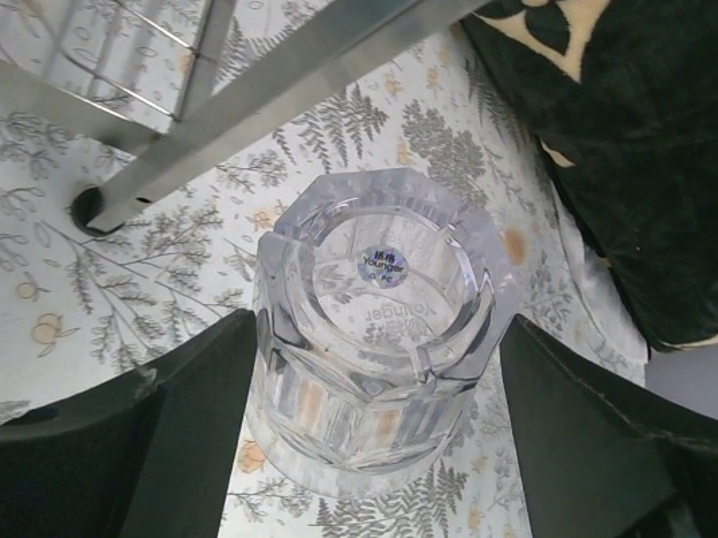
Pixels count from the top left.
Prompt: Distance from the spot at pixel <305, 253> to the spot at pixel <503, 149> in millimeters? Digits only.
Response: 458

Prompt: How far is the spot at pixel <278, 108> from where the picture was taken in millimeters? Digits only.
Response: 140

Prompt: Give me the depth of the spot at pixel <593, 141>. [millimeters] Digits only.
Response: 469

Prompt: Under 40 millimetres from the camera, the spot at pixel <129, 475>?
Response: No.

